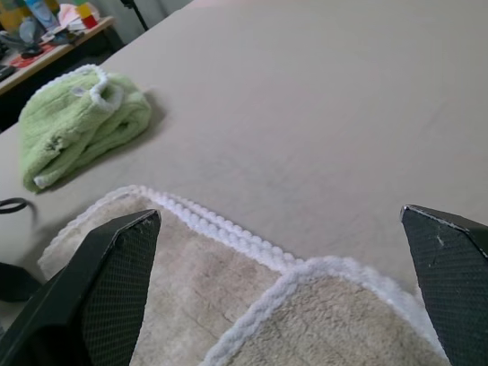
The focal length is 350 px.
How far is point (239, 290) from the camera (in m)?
0.205
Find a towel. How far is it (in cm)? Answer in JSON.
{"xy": [84, 114], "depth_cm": 36.6}
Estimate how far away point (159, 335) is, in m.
0.204
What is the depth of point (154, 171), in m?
0.351
